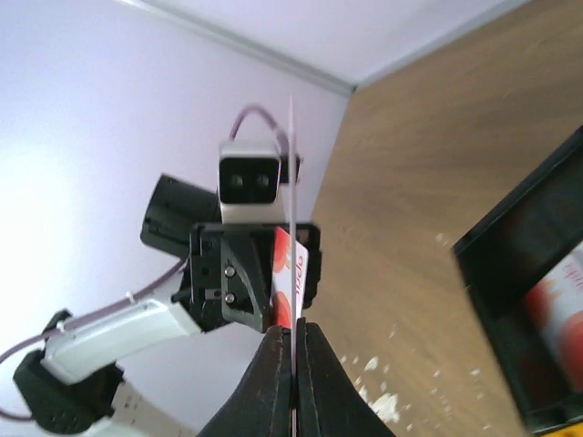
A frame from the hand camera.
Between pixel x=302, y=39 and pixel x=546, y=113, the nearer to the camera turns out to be pixel x=546, y=113.
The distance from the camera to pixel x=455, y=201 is 0.38 m.
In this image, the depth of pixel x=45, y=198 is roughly 0.73 m.
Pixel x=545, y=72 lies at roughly 0.32 m from the camera.
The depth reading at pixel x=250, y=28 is 0.69 m.
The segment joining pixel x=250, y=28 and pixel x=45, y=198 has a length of 0.54 m.
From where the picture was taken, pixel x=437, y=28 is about 0.49 m away.
